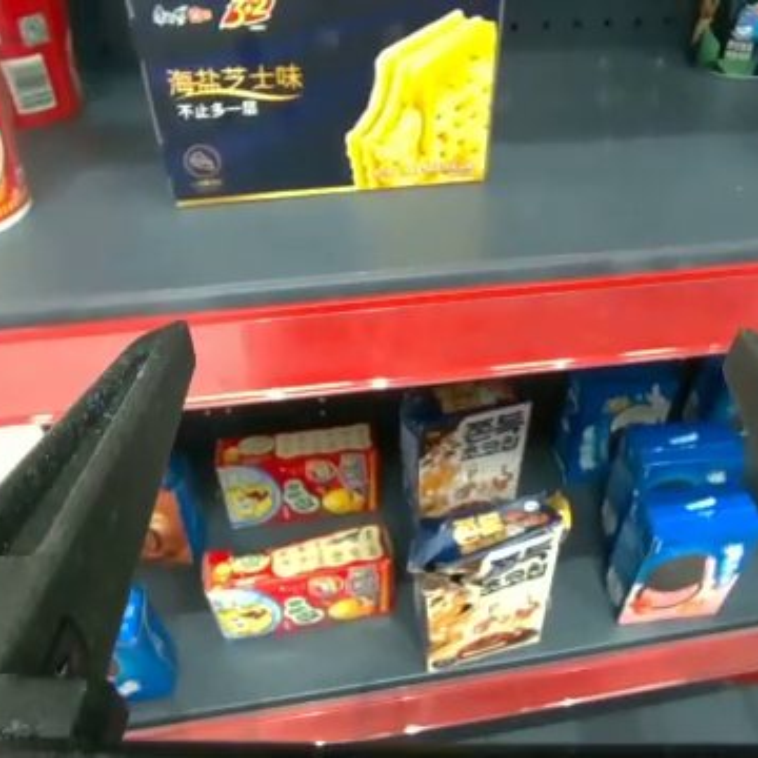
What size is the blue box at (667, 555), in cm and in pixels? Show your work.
Actual size ≈ 11.7 cm
Endpoints: (609, 560), (753, 548)
Size in the image = √((753 - 609)² + (560 - 548)²) = 144 px
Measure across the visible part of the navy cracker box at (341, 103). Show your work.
Actual size ≈ 15.5 cm
Endpoints: (150, 103), (491, 103)
Size in the image = 491 - 150 = 341 px
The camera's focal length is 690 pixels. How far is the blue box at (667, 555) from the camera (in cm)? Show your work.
Depth = focal length × actual size / size in the image = 690 × 11.7 / 144 = 56.1 cm
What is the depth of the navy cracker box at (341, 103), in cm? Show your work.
Depth = focal length × actual size / size in the image = 690 × 15.5 / 341 = 31.4 cm
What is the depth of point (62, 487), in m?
0.09
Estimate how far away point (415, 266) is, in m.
0.29
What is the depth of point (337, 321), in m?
0.28
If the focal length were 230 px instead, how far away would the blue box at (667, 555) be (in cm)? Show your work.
Depth = focal length × actual size / size in the image = 230 × 11.7 / 144 = 18.7 cm
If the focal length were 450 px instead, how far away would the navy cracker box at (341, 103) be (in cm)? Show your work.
Depth = focal length × actual size / size in the image = 450 × 15.5 / 341 = 20.5 cm
